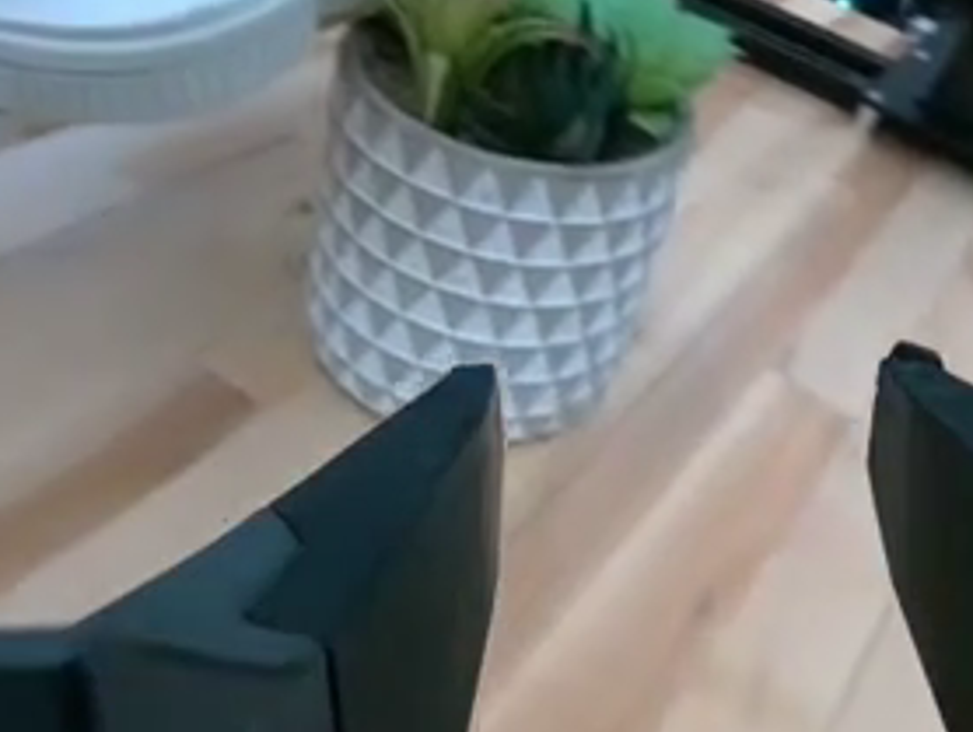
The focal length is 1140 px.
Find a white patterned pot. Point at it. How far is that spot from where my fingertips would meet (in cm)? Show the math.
Where the fingertips would meet: at (679, 409), depth: about 11.0 cm
White patterned pot: at (481, 250), depth: about 38.0 cm
Forward = object depth - fingertip depth = 38.0 - 11.0 = 27.0 cm
Right of the fingertips: about -4.1 cm
Down from the fingertips: about -0.6 cm
Total distance = sqrt(forward^2 + right^2 + down^2) = sqrt(27.0^2 + (-4.1)^2 + (-0.6)^2) = 27.3 cm
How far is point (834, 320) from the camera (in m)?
0.562
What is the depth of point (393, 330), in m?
0.407
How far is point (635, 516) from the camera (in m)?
0.422
